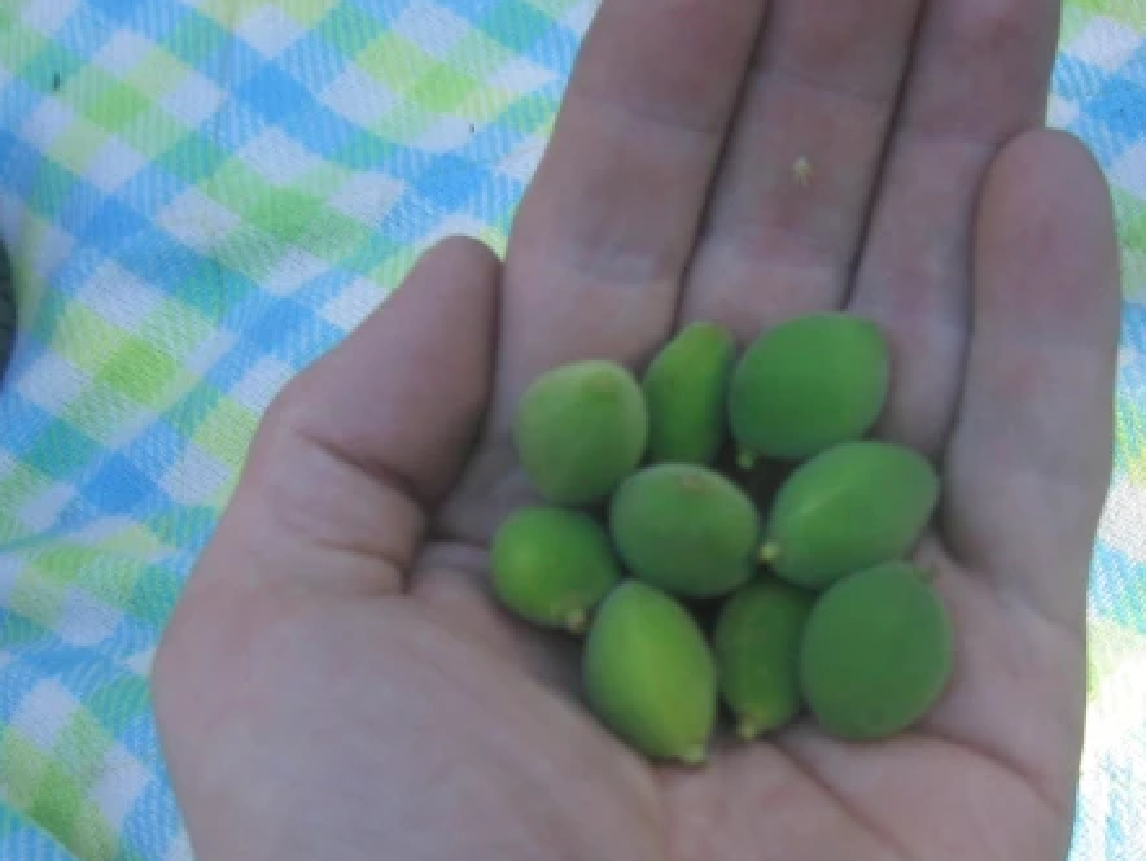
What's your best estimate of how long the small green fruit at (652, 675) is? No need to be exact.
1 in.
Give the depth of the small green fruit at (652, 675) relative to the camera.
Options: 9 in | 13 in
13 in
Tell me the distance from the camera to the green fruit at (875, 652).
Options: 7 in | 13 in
13 in
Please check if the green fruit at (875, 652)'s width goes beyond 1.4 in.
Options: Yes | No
No
